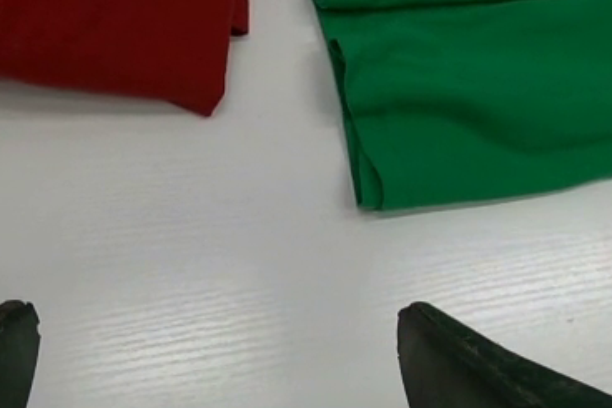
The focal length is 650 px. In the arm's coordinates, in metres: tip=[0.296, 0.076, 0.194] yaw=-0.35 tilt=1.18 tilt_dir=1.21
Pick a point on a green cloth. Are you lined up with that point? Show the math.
Green cloth: at (546, 32)
Spot straight below the gripper: (227, 380)
Error right in the picture ≈ 0.182 m
Error up in the picture ≈ 0.192 m
Picture right, in the arm's axes = (cos(yaw), sin(yaw)) = (cos(-0.35), sin(-0.35)) = (0.939, -0.343)
Picture up, in the arm's axes = (-sin(yaw), cos(yaw)) = (0.343, 0.939)
Move = error right × picture right + error up × picture up = 0.182 × (0.939, -0.343) + 0.192 × (0.343, 0.939) = (0.237, 0.118) m
Goal = tip + move = (0.296, 0.076) + (0.237, 0.118) = (0.533, 0.194) m
Length of the move = √(0.237² + 0.118²) = 0.265 m
Lined up (within 0.02 m)? 0.265 ≥ 0.02, so no
